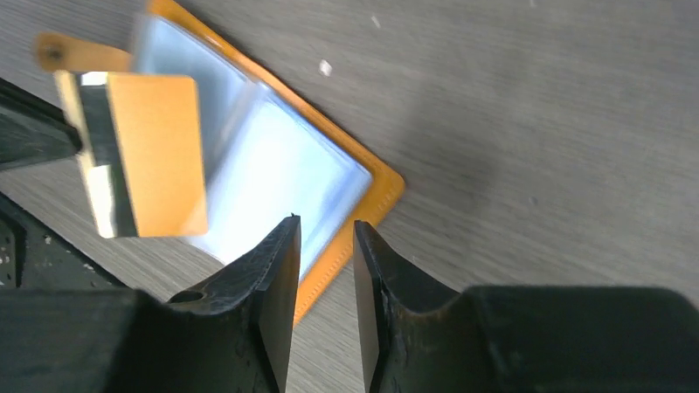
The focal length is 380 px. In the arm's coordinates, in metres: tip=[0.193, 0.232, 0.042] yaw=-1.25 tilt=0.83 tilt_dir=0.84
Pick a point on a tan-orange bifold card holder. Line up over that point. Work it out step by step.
Tan-orange bifold card holder: at (82, 56)
Going straight down, the gripper lands at: (348, 214)
Offset right in the picture ≈ -0.142 m
Offset up in the picture ≈ 0.074 m
Picture right, in the arm's axes = (cos(yaw), sin(yaw)) = (cos(-1.25), sin(-1.25)) = (0.315, -0.949)
Picture up, in the arm's axes = (-sin(yaw), cos(yaw)) = (0.949, 0.315)
Move = offset right · picture right + offset up · picture up = -0.142 · (0.315, -0.949) + 0.074 · (0.949, 0.315) = (0.025, 0.158) m
Target = tip + move = (0.193, 0.232) + (0.025, 0.158) = (0.218, 0.390) m
Length of the move = √(0.025² + 0.158²) = 0.160 m
Lined up to begin with (within 0.02 m)? 0.160 ≥ 0.02, so no
